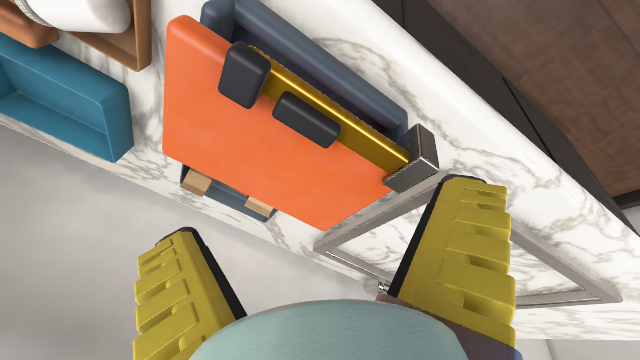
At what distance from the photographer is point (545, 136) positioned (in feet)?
2.694

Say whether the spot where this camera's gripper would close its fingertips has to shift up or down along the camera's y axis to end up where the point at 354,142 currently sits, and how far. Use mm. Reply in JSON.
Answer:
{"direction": "up", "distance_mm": 59}

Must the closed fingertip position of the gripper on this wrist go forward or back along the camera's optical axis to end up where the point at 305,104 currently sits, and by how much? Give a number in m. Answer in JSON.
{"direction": "forward", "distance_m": 0.080}

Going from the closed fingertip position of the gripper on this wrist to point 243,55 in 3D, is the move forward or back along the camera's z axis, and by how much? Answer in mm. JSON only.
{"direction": "forward", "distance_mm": 46}

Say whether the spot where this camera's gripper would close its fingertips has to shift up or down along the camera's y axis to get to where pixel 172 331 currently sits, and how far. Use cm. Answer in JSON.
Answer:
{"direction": "down", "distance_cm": 1.7}

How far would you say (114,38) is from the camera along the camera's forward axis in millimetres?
335

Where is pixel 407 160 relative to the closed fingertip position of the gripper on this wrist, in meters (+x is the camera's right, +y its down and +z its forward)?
(0.085, -0.042, 0.110)

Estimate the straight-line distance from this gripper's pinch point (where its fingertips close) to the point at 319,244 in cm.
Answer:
57.7

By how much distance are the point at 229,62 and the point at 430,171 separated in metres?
0.193

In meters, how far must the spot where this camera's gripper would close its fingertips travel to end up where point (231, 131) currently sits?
0.177

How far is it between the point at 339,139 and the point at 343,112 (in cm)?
2.7

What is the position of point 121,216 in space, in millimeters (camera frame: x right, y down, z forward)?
(-566, 104, 667)

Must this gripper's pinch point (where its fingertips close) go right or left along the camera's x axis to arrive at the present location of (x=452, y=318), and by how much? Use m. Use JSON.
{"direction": "right", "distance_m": 0.029}

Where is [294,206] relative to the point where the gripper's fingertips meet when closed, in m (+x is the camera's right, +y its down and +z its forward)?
(-0.036, 0.015, 0.218)

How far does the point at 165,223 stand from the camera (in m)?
0.715

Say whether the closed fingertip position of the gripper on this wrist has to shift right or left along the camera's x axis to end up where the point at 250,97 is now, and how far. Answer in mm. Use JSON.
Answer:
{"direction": "left", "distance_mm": 54}

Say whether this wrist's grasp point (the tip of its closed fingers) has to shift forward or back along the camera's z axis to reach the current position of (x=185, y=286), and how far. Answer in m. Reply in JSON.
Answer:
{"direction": "back", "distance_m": 0.040}

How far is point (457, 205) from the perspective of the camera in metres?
0.083

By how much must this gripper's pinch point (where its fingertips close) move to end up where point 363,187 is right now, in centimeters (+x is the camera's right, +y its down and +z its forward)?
(5.1, -1.4, 15.6)
